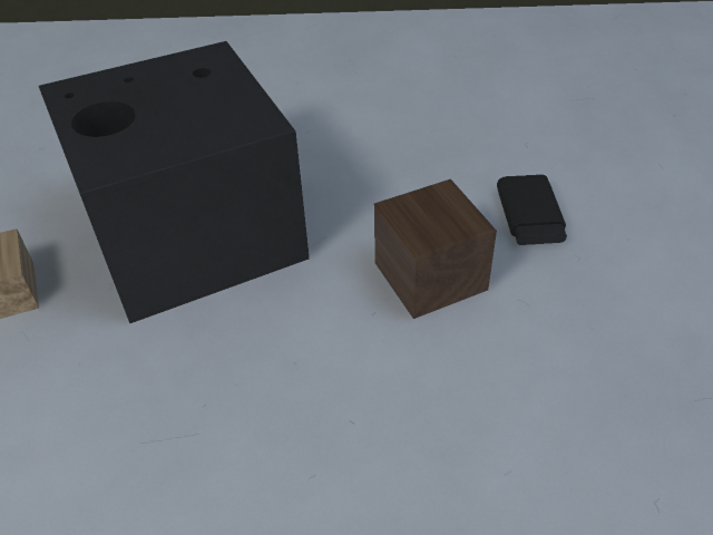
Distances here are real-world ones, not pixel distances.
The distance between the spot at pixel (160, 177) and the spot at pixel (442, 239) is 120 mm.
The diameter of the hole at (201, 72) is 9 mm.
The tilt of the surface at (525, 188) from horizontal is 0°.
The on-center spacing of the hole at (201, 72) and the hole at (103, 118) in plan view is 52 mm.
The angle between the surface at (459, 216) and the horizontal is 0°.
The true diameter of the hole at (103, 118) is 27 mm.
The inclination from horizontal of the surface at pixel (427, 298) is 90°.
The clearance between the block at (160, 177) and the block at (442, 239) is 33 mm.
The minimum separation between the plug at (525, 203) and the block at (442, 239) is 29 mm.
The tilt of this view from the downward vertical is 45°.
